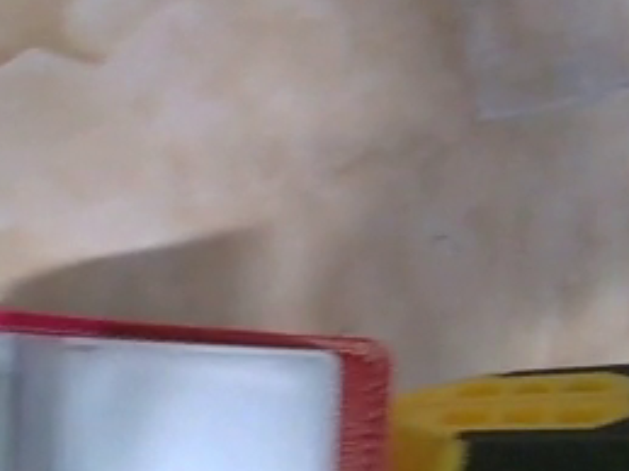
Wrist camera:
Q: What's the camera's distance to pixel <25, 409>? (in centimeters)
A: Roughly 14.8 centimeters.
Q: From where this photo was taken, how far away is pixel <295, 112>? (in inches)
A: The depth is 9.3 inches.
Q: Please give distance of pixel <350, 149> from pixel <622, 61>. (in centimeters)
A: I get 17.7 centimeters.
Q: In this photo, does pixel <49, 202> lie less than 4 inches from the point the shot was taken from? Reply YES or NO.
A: NO
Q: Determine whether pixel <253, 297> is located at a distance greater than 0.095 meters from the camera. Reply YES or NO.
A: YES
